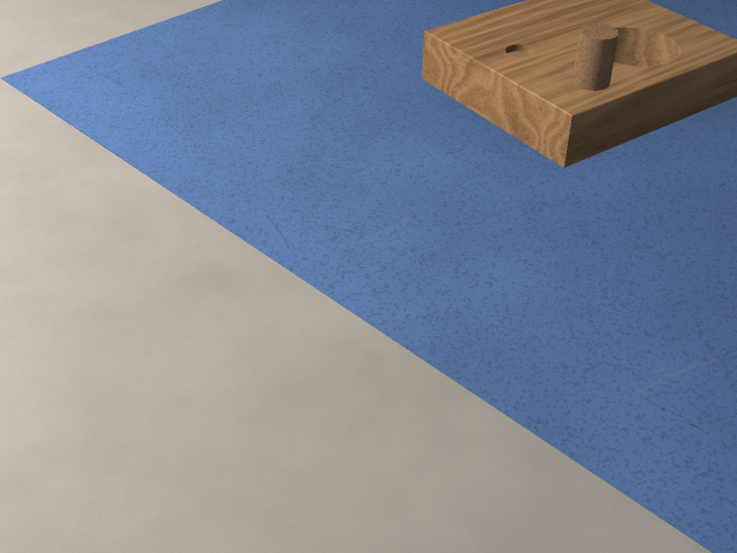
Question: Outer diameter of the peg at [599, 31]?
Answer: 1.9 cm.

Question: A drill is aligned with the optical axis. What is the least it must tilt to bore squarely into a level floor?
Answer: 52°.

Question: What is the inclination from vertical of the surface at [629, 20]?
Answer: 90°.

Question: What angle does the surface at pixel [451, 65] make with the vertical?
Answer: 0°.

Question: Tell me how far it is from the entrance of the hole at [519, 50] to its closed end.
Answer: 0.4 cm.

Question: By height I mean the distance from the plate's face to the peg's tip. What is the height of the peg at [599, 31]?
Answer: 2.7 cm.

